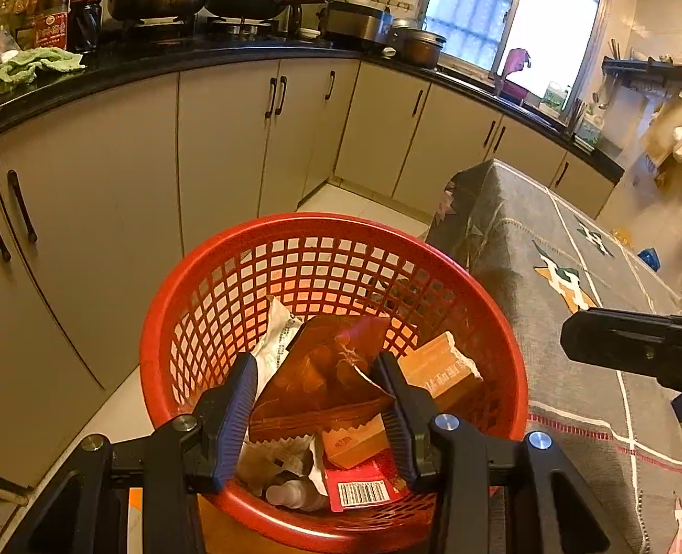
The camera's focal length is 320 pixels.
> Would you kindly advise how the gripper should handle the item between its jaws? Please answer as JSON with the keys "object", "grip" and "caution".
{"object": "brown wrapper", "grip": "close the jaws gently on both sides", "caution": "avoid snagging the basket or the other packaging"}
> Give the depth of point <347, 222> relative to the camera. Use centimeters. Leave out the unit.
23.2
> Compared with the red basket at <224, 290>, is the crinkled brown snack wrapper at <326, 371> closer to the camera?
yep
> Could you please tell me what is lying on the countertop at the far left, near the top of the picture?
It is a crumpled green cloth.
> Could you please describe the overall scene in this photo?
The photo shows a kitchen with pale cabinets, a dark countertop and a bright window. In the foreground, the dark jaws of a gripper are positioned over a plastic basket holding wrappers and other discarded packaging. A table covered with a patterned cloth stands on the right.
> Point <497, 372> is how far from the camera? Use centimeters. Leave out the unit.
17.3
